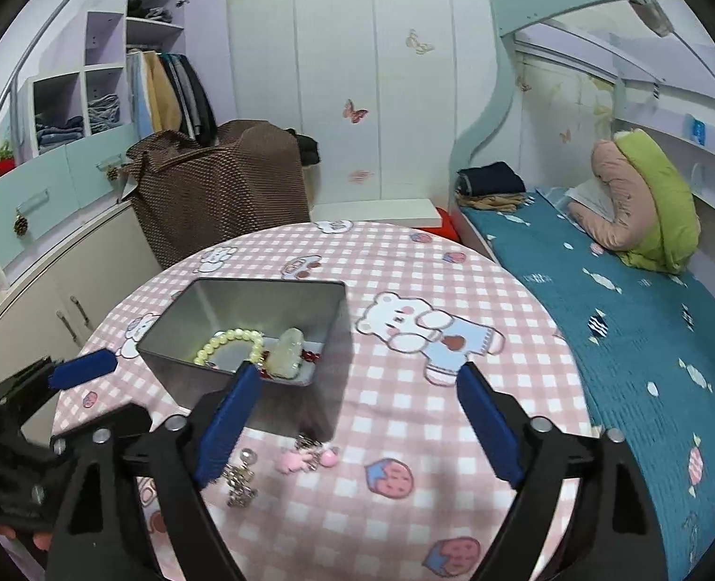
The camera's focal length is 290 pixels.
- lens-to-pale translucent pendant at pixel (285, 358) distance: 223 mm
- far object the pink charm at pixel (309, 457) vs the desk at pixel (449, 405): the desk
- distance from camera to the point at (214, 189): 736 mm
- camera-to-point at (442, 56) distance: 1038 mm
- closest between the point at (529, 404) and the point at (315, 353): the point at (529, 404)
